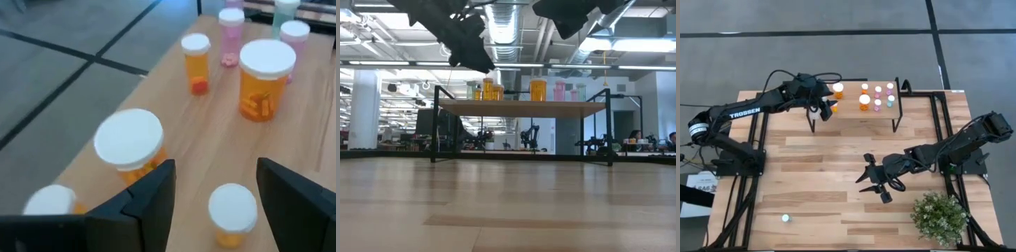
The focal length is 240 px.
distance from the slim orange bottle at (196, 61) to the large orange bottle at (130, 146) is roughly 12 cm
The distance between the camera and the wide orange bottle at (266, 77) comes out to 18 cm.
Out of the small orange bottle at (232, 213) and the large orange bottle at (130, 146), closest to the camera is the small orange bottle.
